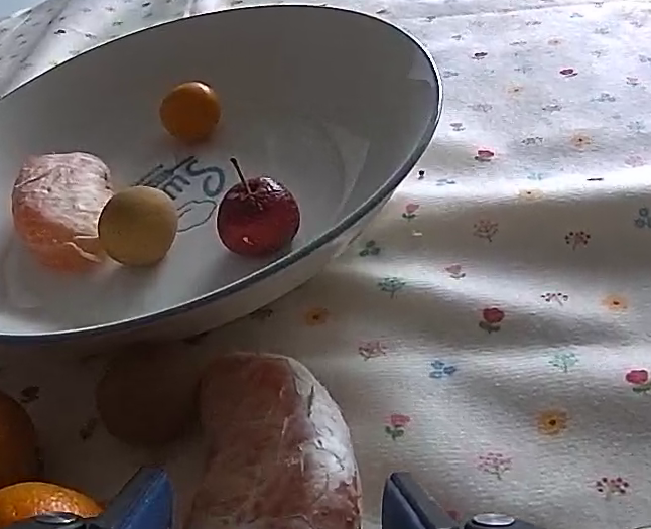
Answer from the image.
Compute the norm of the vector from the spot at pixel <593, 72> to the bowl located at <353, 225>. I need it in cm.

17.0 centimetres

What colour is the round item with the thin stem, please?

It is dark red.

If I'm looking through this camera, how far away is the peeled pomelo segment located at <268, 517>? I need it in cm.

13.3 centimetres

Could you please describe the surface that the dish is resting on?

It is resting on a pale cloth printed with small, colourful flowers.

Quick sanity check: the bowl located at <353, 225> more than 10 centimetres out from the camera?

Yes

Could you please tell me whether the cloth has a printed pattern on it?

Yes, it does.

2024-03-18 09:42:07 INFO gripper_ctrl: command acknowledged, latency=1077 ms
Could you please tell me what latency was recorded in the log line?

The recorded latency was 1077 ms.

